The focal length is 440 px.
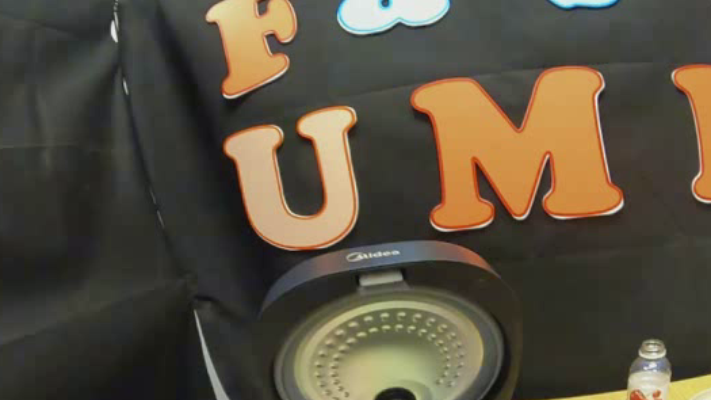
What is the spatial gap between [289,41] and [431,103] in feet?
1.255

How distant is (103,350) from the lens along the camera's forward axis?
0.752m

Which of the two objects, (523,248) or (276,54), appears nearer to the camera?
(523,248)

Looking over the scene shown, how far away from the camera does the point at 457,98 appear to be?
80.6 centimetres

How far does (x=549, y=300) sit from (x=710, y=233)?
1.225 ft

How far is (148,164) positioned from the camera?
107.0 centimetres

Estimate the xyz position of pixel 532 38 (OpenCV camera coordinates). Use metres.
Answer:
(0.348, -0.373, 0.758)

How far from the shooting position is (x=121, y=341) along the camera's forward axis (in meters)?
0.808

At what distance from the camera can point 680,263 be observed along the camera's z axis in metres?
0.656

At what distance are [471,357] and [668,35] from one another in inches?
32.43

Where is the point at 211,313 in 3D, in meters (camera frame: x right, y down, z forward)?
(-0.385, 0.337, 1.070)

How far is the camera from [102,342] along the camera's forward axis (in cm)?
75.8

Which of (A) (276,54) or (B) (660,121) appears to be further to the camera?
(A) (276,54)

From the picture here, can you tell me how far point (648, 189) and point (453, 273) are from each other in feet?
1.994

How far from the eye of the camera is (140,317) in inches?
34.80

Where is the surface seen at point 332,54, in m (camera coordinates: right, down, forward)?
(-0.049, -0.364, 0.904)

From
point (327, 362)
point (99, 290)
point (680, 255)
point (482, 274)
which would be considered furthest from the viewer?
point (99, 290)

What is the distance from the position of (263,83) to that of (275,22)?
0.182 m

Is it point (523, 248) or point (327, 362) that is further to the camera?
point (523, 248)

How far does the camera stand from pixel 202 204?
3.462ft

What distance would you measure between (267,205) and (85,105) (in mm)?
581

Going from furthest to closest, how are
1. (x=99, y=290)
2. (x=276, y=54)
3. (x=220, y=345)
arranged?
1. (x=220, y=345)
2. (x=276, y=54)
3. (x=99, y=290)

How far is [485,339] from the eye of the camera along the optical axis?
0.356 metres
